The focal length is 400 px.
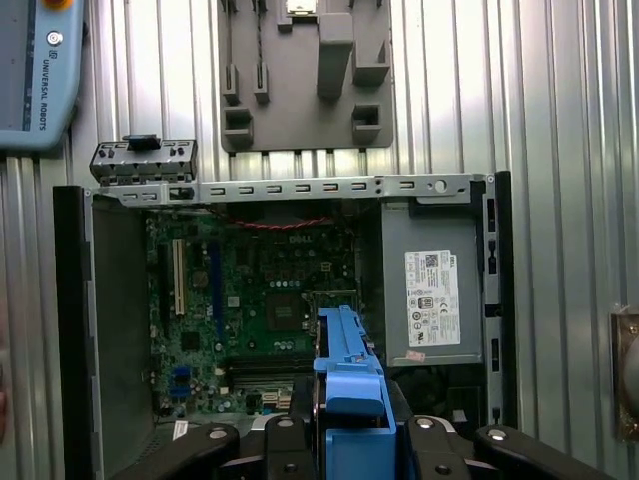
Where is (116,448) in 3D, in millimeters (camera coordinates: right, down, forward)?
(-181, 180, 347)

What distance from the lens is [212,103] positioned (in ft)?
1.556

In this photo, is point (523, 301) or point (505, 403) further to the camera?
point (523, 301)

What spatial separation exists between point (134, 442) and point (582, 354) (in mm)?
528

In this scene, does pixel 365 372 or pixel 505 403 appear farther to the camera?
pixel 505 403

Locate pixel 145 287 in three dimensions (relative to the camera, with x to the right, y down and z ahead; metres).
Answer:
(-0.201, 0.048, 0.453)

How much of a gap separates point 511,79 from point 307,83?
9.91 inches

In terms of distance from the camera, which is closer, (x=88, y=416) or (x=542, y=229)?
(x=88, y=416)

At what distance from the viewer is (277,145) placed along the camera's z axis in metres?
0.470

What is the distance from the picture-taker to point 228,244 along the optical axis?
0.459m

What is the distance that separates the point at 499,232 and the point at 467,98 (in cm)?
24.1

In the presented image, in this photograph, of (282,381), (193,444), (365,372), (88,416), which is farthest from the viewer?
(282,381)

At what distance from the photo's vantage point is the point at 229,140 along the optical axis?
0.448 m

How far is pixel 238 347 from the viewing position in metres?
0.461

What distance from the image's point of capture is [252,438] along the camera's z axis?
0.108 meters

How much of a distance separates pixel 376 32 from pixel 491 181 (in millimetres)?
267

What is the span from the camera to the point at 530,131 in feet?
1.578

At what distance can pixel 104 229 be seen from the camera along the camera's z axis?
1.106 feet

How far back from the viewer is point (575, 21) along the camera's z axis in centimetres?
48.3

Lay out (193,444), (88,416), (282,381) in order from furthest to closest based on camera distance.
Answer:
(282,381) > (88,416) > (193,444)

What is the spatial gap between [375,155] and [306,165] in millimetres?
85

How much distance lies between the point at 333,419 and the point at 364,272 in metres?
0.317

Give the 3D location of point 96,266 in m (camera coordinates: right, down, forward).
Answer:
(-0.180, 0.017, 0.315)
